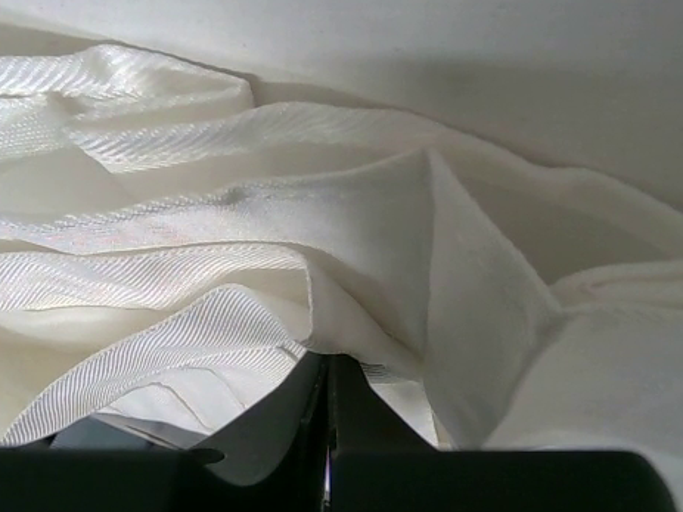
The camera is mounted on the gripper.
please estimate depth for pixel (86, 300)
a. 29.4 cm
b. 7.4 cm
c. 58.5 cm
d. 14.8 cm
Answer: d
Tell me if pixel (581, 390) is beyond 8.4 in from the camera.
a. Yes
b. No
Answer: b
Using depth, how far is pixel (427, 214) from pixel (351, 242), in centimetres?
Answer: 1.7 cm
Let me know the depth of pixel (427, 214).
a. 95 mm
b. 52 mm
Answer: a
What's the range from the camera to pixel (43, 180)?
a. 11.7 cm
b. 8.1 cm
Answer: a
